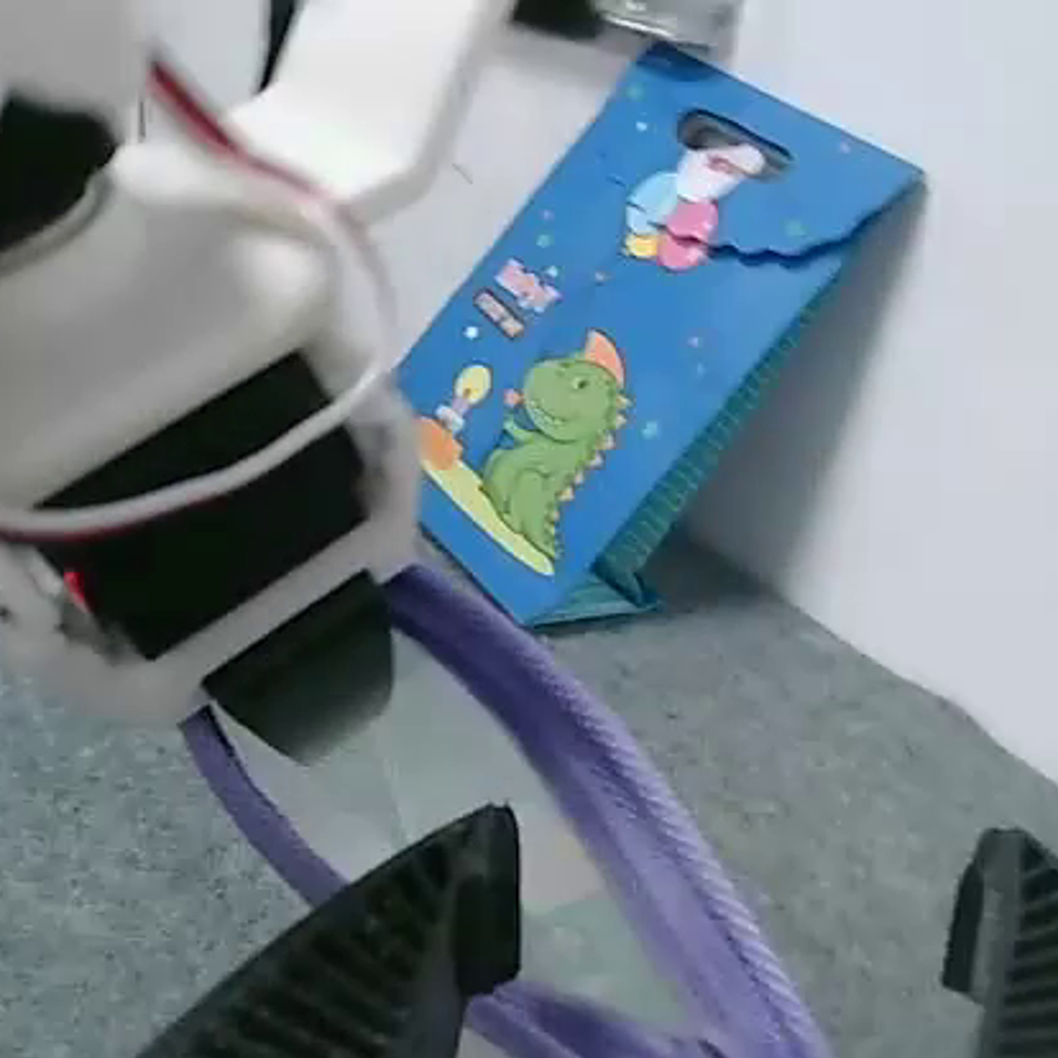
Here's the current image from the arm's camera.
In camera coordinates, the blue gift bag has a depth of 0.540 metres.
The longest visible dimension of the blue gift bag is 0.258 metres.
